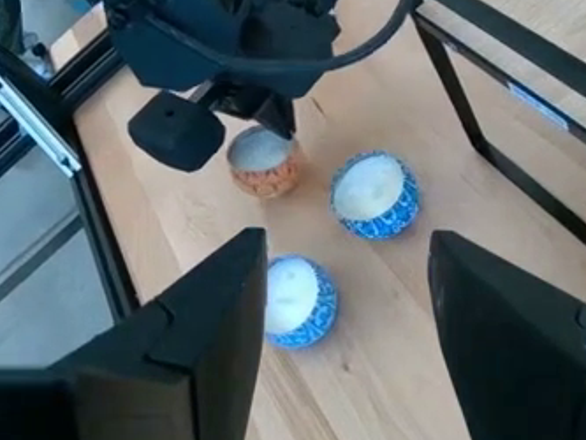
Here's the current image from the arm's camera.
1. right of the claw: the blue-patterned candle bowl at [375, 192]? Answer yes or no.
Yes.
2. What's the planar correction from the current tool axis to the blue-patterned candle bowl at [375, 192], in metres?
0.043 right, 0.111 down
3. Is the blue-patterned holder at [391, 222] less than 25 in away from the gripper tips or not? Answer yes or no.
Yes.
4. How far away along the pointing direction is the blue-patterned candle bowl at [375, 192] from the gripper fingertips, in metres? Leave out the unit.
0.278
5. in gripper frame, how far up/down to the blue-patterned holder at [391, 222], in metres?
0.125 down
